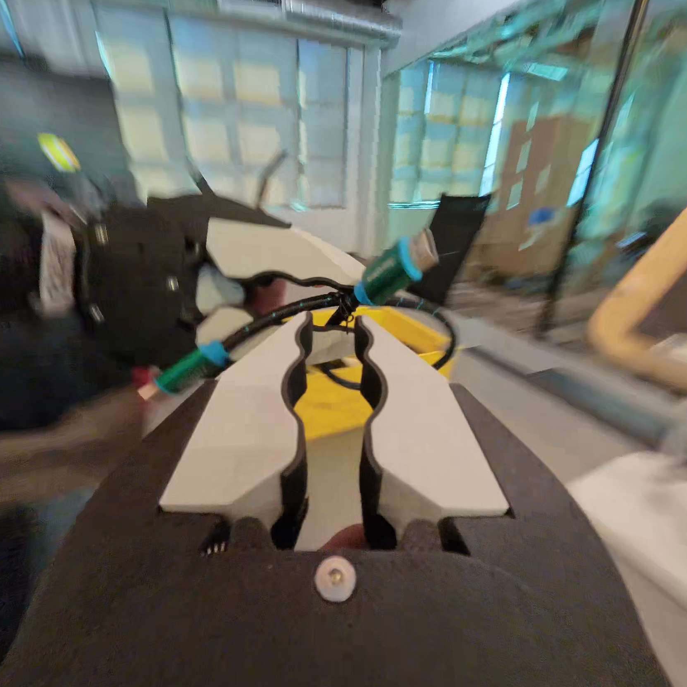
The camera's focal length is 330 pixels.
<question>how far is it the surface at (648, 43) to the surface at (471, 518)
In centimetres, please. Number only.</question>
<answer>534</answer>
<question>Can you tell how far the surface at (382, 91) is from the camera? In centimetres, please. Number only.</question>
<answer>472</answer>
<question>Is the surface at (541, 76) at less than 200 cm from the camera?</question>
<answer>nope</answer>
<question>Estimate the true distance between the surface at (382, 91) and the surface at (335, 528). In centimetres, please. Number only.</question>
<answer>574</answer>
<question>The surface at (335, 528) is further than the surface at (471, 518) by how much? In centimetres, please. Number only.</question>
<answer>25</answer>
